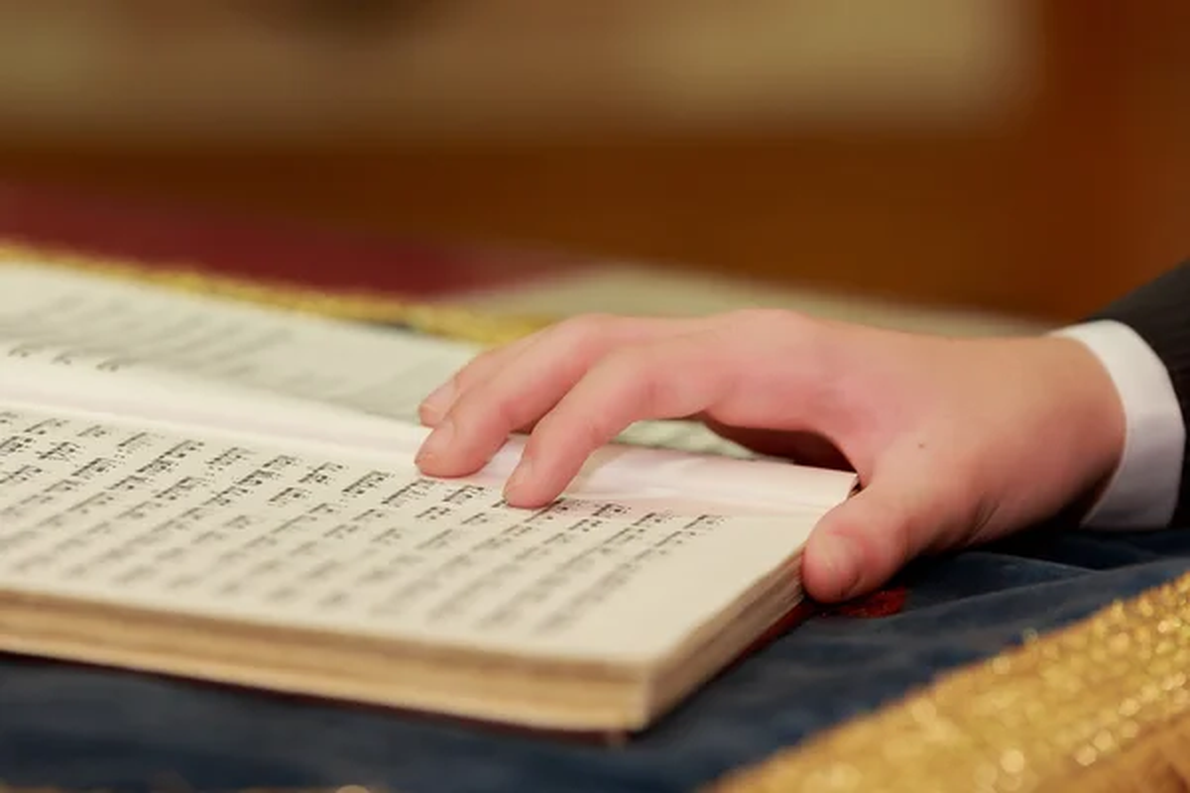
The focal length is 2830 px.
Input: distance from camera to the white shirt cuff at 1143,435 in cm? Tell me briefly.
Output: About 69.0 centimetres.
